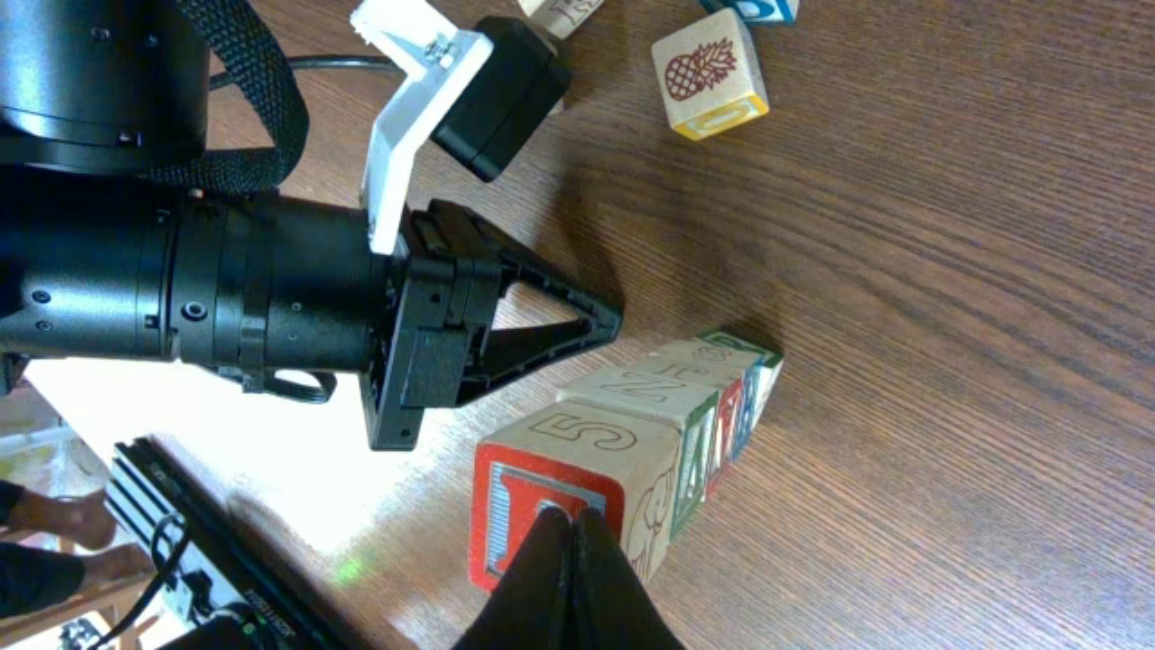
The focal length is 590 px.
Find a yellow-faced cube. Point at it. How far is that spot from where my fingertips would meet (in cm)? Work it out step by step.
Where the fingertips would meet: pixel (571, 538), depth: about 9.5 cm
Yellow-faced cube: pixel (711, 83), depth: about 19.9 cm
Ahead = object depth - fingertip depth = 19.9 - 9.5 = 10.4 cm
Right of the fingertips: about 4.8 cm
Down from the fingertips: about -11.6 cm
Total distance = sqrt(ahead^2 + right^2 + down^2) = sqrt(10.4^2 + 4.8^2 + (-11.6)^2) = 16.3 cm
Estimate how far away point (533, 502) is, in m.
0.098
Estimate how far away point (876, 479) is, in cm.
21.3
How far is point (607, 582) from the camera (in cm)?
6.8
